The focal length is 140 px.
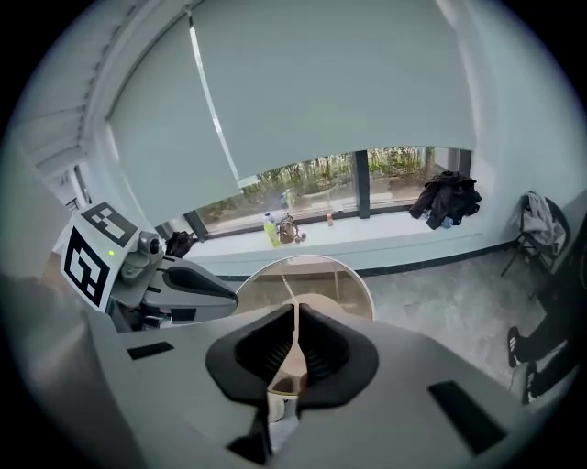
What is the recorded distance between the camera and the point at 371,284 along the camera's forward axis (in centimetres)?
94.2

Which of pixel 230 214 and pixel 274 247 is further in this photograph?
pixel 230 214

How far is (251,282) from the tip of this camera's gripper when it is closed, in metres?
0.650

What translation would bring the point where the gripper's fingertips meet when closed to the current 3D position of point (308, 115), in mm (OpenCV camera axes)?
(82, -723, 524)

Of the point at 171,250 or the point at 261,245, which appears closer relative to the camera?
the point at 261,245

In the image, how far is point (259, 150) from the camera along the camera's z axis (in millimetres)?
785

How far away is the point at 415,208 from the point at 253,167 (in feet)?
3.875

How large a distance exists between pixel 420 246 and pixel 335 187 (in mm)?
754

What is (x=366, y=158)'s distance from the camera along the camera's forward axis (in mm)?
742

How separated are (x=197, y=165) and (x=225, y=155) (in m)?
0.283

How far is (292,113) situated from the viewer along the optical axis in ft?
2.077

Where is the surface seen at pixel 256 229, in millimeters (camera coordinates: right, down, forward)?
(-354, -55, 1232)

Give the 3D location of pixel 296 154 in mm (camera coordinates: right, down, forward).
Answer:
(9, -492, 769)

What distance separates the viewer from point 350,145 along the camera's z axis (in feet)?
2.248

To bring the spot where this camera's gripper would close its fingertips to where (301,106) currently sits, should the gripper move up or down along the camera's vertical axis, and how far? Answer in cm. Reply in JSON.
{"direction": "up", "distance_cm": 77.1}

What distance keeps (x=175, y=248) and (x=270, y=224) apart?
1222 mm

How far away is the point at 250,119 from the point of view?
2.219 feet

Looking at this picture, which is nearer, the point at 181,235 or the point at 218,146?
the point at 218,146

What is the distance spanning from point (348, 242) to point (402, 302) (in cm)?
58.0

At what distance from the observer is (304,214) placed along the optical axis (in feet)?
3.719

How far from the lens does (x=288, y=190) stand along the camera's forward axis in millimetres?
1076

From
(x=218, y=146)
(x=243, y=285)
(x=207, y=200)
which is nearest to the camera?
(x=243, y=285)

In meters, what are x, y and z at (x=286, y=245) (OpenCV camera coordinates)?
(-0.061, 0.068, 0.972)

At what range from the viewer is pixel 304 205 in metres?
1.138

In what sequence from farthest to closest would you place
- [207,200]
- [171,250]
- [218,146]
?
[171,250]
[207,200]
[218,146]

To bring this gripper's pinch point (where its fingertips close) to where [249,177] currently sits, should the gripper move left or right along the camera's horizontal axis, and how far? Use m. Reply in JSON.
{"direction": "left", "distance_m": 0.311}

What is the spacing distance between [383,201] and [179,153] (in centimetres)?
172.1
